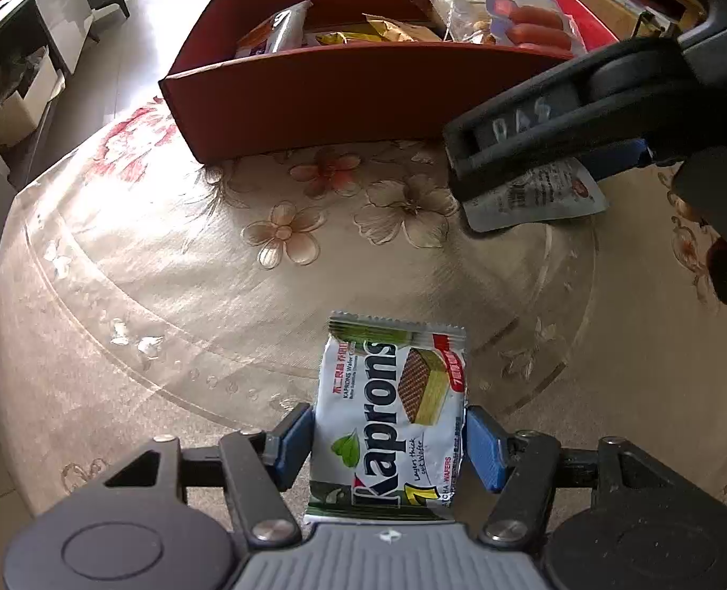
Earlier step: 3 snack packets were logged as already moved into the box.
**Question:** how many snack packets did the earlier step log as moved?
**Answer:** The earlier step logged 3 snack packets as moved.

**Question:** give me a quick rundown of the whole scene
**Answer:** A gripper with blue fingertips is positioned around a Kaprons wafer packet on a shiny table cover with a flower pattern. Behind it is a red box with assorted packaged snacks inside. Another black gripper comes in from the right, over a silvery packet.

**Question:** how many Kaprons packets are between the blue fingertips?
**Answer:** Just one

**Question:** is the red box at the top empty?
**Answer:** No, it has packets in it

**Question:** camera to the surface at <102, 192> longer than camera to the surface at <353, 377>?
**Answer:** Yes.

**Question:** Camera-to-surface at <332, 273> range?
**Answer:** 18.8 cm.

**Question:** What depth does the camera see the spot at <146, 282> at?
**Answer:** 19.0 cm.

